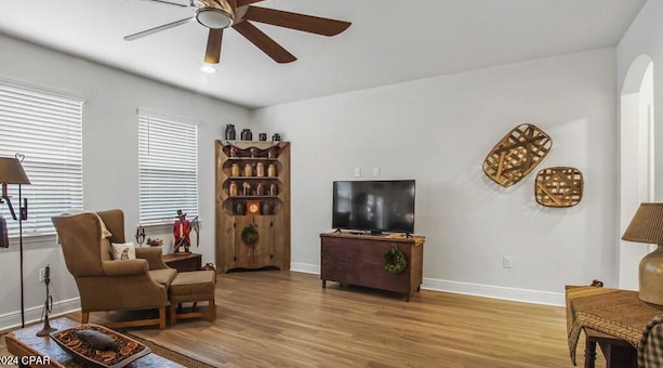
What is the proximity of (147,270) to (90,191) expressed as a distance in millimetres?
1460

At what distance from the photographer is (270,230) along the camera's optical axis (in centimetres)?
513

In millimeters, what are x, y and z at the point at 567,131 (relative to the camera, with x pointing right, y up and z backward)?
(2474, 550, -3432)

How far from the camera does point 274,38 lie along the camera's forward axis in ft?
10.1

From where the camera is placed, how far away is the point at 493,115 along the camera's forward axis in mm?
3772

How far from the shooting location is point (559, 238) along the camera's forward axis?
3.45 meters

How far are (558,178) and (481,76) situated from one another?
1411 mm

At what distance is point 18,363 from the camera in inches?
70.7

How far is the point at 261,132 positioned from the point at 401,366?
4.28 metres

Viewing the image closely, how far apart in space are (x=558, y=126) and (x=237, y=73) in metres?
3.65

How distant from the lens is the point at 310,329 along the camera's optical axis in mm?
2887

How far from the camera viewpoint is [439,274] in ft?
13.3

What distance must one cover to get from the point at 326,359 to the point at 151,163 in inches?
132

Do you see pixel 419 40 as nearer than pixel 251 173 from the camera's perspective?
Yes

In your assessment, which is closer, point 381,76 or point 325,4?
point 325,4

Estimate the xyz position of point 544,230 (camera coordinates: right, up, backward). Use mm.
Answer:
(2295, -496, -3518)

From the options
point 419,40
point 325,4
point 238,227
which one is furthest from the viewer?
point 238,227

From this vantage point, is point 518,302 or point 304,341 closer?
point 304,341

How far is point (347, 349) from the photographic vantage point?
2.53 m

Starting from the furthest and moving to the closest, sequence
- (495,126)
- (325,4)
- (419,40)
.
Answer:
(495,126)
(419,40)
(325,4)

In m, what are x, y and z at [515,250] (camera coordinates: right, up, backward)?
(2.06, -0.75, -3.66)

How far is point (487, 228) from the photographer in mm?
3794

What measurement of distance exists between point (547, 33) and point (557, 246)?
213 centimetres
